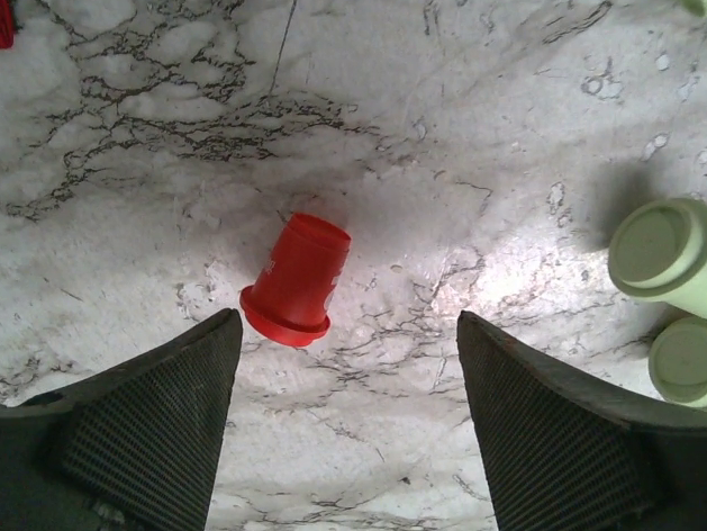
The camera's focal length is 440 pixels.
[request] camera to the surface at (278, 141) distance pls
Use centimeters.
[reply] 16.4 cm
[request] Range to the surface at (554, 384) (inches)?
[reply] 3.3 in
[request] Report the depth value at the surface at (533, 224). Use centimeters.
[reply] 16.5 cm
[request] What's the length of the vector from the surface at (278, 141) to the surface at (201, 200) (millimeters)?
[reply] 41 mm
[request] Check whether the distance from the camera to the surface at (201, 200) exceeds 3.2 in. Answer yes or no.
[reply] Yes
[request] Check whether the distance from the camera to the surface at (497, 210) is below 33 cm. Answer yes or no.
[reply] Yes
